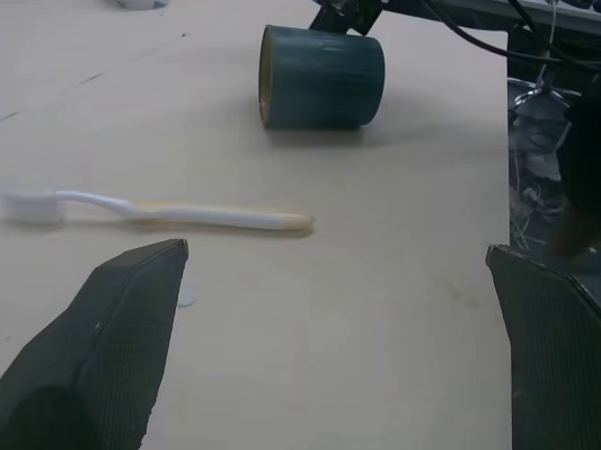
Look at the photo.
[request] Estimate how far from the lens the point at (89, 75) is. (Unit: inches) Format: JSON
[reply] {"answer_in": 17.0}
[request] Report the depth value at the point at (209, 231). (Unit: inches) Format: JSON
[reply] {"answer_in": 10.1}
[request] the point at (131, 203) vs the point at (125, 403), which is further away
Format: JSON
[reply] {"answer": "point at (131, 203)"}
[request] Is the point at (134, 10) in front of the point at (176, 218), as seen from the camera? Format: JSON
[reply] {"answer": false}
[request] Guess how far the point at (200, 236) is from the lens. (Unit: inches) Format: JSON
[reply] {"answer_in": 9.9}
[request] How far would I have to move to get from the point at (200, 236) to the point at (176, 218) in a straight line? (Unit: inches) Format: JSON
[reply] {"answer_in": 0.7}
